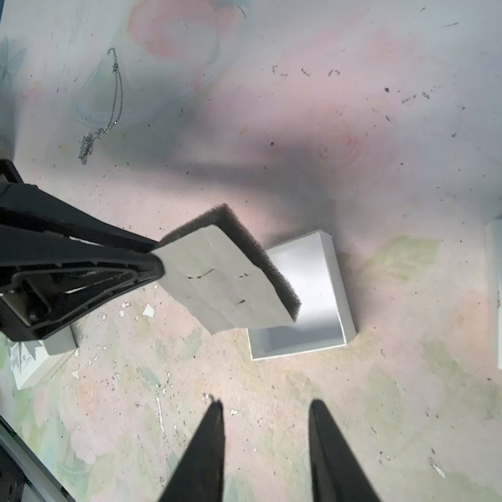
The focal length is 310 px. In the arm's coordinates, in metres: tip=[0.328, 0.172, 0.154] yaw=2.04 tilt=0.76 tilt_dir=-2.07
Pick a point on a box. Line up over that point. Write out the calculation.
Box: at (323, 327)
Going straight down, the gripper lands at: (355, 343)
Gap right in the image ≈ -0.023 m
Gap up in the image ≈ 0.008 m
Image right, in the arm's axes = (cos(yaw), sin(yaw)) = (cos(2.04), sin(2.04)) = (-0.452, 0.892)
Image up, in the arm's axes = (-sin(yaw), cos(yaw)) = (-0.892, -0.452)
Move = gap right * image right + gap up * image up = -0.023 * (-0.452, 0.892) + 0.008 * (-0.892, -0.452) = (0.003, -0.024) m
Target = tip + move = (0.328, 0.172) + (0.003, -0.024) = (0.331, 0.148) m
Length of the move = sqrt(0.003^2 + (-0.024)^2) = 0.024 m
Already lined up (within 0.02 m)? 0.024 >= 0.02, so no
